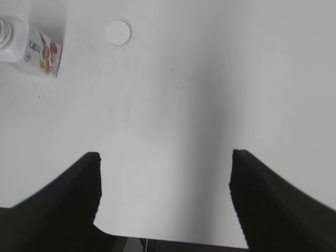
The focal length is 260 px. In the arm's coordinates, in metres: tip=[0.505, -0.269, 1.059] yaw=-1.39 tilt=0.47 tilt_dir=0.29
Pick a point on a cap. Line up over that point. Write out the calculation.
Cap: at (118, 32)
Going straight down, the gripper lands at: (173, 140)
Gap right in the image ≈ -0.084 m
Gap up in the image ≈ 0.167 m
Image right, in the arm's axes = (cos(yaw), sin(yaw)) = (cos(-1.39), sin(-1.39)) = (0.180, -0.984)
Image up, in the arm's axes = (-sin(yaw), cos(yaw)) = (0.984, 0.180)
Move = gap right × image right + gap up × image up = -0.084 × (0.180, -0.984) + 0.167 × (0.984, 0.180) = (0.149, 0.113) m
New position = tip + move = (0.505, -0.269) + (0.149, 0.113) = (0.654, -0.156) m
Distance to move = √(0.149² + 0.113²) = 0.187 m
Lined up before moving (within 0.02 m)? 0.187 ≥ 0.02, so no
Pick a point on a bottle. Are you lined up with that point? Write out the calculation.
Bottle: at (29, 47)
Going straight down, the gripper lands at: (173, 140)
Gap right in the image ≈ -0.174 m
Gap up in the image ≈ 0.118 m
Image right, in the arm's axes = (cos(yaw), sin(yaw)) = (cos(-1.39), sin(-1.39)) = (0.180, -0.984)
Image up, in the arm's axes = (-sin(yaw), cos(yaw)) = (0.984, 0.180)
Move = gap right × image right + gap up × image up = -0.174 × (0.180, -0.984) + 0.118 × (0.984, 0.180) = (0.085, 0.192) m
New position = tip + move = (0.505, -0.269) + (0.085, 0.192) = (0.590, -0.077) m
Distance to move = √(0.085² + 0.192²) = 0.210 m
Lined up (within 0.02 m)? 0.210 ≥ 0.02, so no
